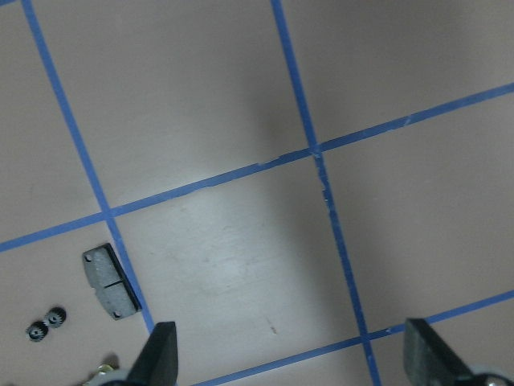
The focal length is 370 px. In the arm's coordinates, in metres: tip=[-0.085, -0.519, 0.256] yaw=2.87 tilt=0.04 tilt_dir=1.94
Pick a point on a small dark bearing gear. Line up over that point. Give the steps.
Small dark bearing gear: at (38, 330)
Going straight down, the gripper lands at: (265, 210)
Error right in the image ≈ -0.268 m
Error up in the image ≈ -0.136 m
Image right, in the arm's axes = (cos(yaw), sin(yaw)) = (cos(2.87), sin(2.87)) = (-0.963, 0.268)
Image up, in the arm's axes = (-sin(yaw), cos(yaw)) = (-0.268, -0.963)
Move = error right · image right + error up · image up = -0.268 · (-0.963, 0.268) + (-0.136) · (-0.268, -0.963) = (0.295, 0.059) m
New position = tip + move = (-0.085, -0.519) + (0.295, 0.059) = (0.210, -0.460) m
Length of the move = √(0.295² + 0.059²) = 0.301 m
Lined up before moving (within 0.02 m)? 0.301 ≥ 0.02, so no
